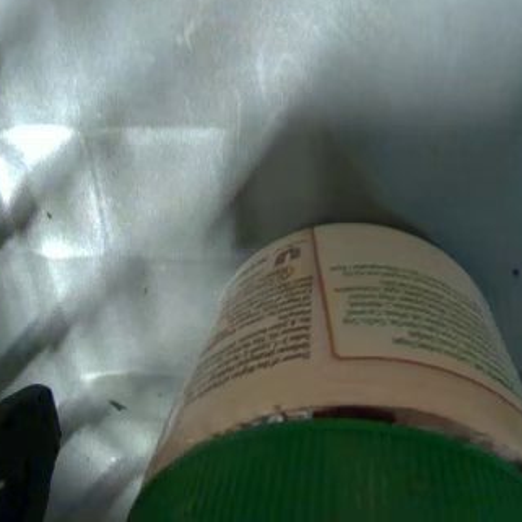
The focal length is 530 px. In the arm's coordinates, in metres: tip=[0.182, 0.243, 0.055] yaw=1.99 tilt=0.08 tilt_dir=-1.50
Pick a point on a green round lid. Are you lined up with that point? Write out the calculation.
Green round lid: pixel (304, 470)
Going straight down, the gripper lands at: (300, 295)
Gap right in the picture ~ 0.005 m
Gap up in the picture ~ 0.023 m (measured parallel to the ground, though from here the point appears below the landing spot)
Picture right, in the arm's axes = (cos(yaw), sin(yaw)) = (cos(1.99), sin(1.99)) = (-0.407, 0.913)
Picture up, in the arm's axes = (-sin(yaw), cos(yaw)) = (-0.913, -0.407)
Move = gap right * picture right + gap up * picture up = 0.005 * (-0.407, 0.913) + 0.023 * (-0.913, -0.407) = (-0.023, -0.005) m
New position = tip + move = (0.182, 0.243) + (-0.023, -0.005) = (0.159, 0.238) m
Distance to move = sqrt((-0.023)**2 + (-0.005)**2) = 0.024 m
Lined up (within 0.02 m)? 0.024 >= 0.02, so no
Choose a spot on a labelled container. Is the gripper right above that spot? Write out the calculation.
Labelled container: pixel (350, 417)
Going straight down, the gripper lands at: (300, 295)
Gap right in the picture ~ 0.011 m
Gap up in the picture ~ 0.024 m (measured parallel to the ground, though from here the point appears below the landing spot)
Picture right, in the arm's axes = (cos(yaw), sin(yaw)) = (cos(1.99), sin(1.99)) = (-0.407, 0.913)
Picture up, in the arm's axes = (-sin(yaw), cos(yaw)) = (-0.913, -0.407)
Move = gap right * picture right + gap up * picture up = 0.011 * (-0.407, 0.913) + 0.024 * (-0.913, -0.407) = (-0.026, 0.000) m
New position = tip + move = (0.182, 0.243) + (-0.026, 0.000) = (0.156, 0.243) m
Distance to move = sqrt((-0.026)**2 + 0.000**2) = 0.026 m
Lined up (within 0.02 m)? 0.026 >= 0.02, so no
